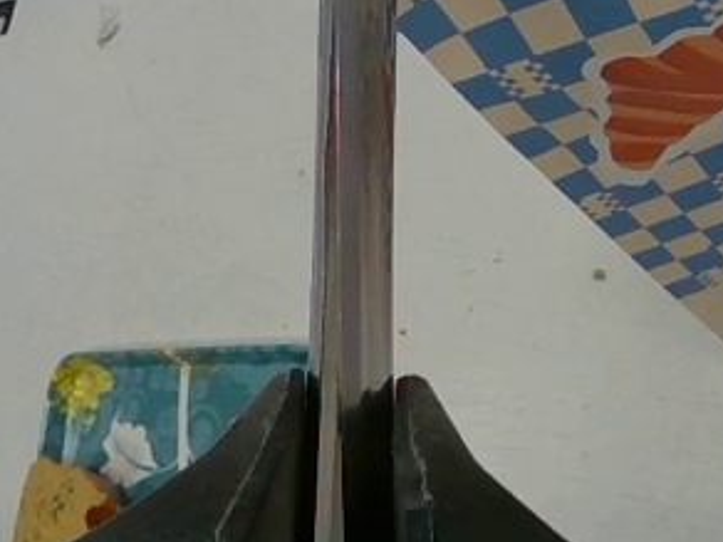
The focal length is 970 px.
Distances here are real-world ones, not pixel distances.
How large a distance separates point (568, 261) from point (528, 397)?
0.218 ft

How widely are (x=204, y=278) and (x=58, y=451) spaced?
0.537 feet

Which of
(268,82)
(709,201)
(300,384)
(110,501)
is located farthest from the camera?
(268,82)

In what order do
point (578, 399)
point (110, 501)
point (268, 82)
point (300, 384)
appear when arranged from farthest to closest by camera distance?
point (268, 82) → point (110, 501) → point (578, 399) → point (300, 384)

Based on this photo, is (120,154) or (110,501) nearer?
(110,501)

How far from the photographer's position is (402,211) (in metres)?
0.524

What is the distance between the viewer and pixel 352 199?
135 mm

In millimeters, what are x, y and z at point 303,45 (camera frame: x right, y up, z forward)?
(-36, 140, 609)

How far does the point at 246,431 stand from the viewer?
0.116m

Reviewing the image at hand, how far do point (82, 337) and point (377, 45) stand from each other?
0.573 metres

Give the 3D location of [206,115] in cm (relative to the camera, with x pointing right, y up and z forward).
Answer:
(-10.3, 10.4, 65.2)

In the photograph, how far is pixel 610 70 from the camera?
0.199 m

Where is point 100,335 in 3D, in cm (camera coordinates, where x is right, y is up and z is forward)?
(-17.7, -4.4, 66.4)

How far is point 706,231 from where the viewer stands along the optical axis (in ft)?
0.866

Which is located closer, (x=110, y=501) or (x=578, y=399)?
(x=578, y=399)

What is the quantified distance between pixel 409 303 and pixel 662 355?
14.1 centimetres

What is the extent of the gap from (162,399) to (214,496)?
525 millimetres

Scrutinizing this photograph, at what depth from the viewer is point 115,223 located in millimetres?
686

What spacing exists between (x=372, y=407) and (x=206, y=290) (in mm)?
485

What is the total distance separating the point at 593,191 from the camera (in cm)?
24.2

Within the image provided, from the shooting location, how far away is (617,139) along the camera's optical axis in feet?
0.727

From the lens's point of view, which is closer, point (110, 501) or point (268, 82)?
point (110, 501)

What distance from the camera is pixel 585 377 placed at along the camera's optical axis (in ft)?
1.419
